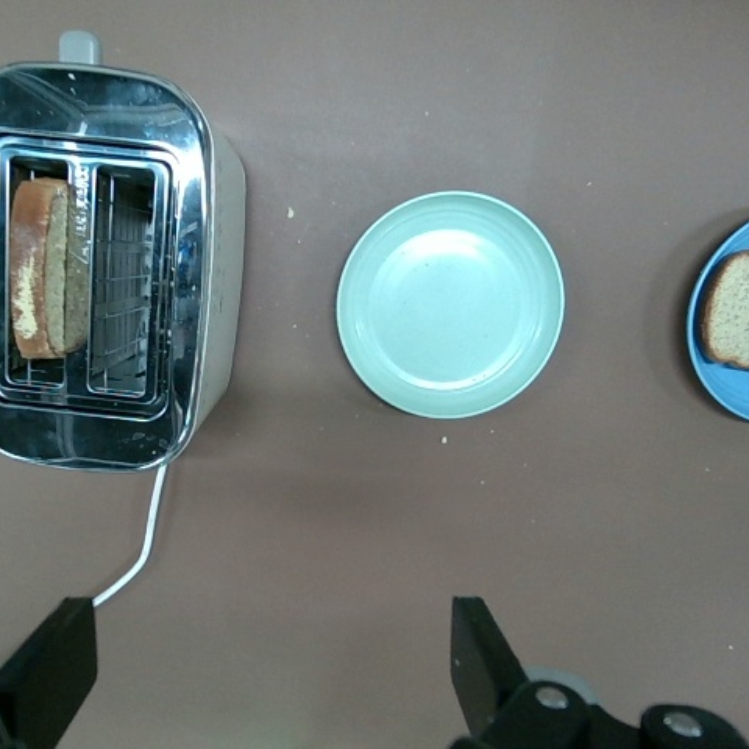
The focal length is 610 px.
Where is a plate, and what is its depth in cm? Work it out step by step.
Location: (450, 295)
Edges: (337, 305), (564, 305)
Span in the image = 564 - 337 = 227 px
Real span ≈ 19.9 cm
Distance from the camera = focal length × real span / span in the image = 610 × 19.9 / 227 = 53.5 cm
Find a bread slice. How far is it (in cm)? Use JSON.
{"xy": [748, 334], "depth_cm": 53.4}
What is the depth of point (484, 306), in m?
0.54
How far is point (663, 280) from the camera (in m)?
0.55
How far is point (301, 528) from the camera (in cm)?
59.8
